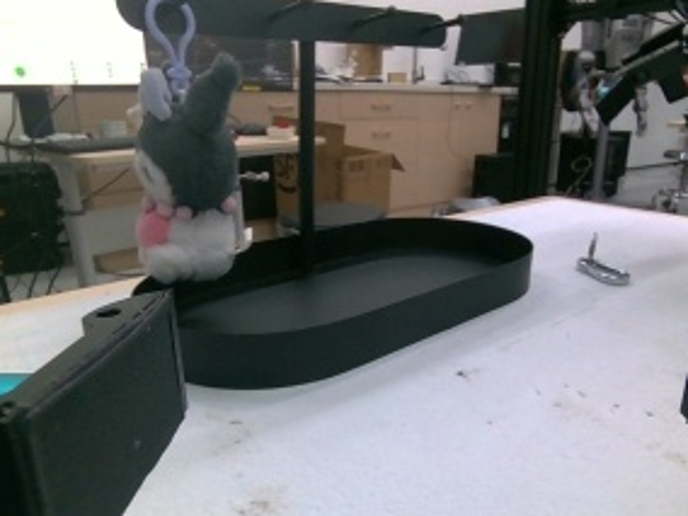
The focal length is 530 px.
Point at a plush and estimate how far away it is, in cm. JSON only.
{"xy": [185, 156], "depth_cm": 29.0}
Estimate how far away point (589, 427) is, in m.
0.229
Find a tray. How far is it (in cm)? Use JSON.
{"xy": [325, 301], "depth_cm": 36.8}
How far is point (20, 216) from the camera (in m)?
2.346
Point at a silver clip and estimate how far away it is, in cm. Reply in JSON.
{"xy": [614, 277], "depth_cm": 40.6}
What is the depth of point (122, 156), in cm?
129.4
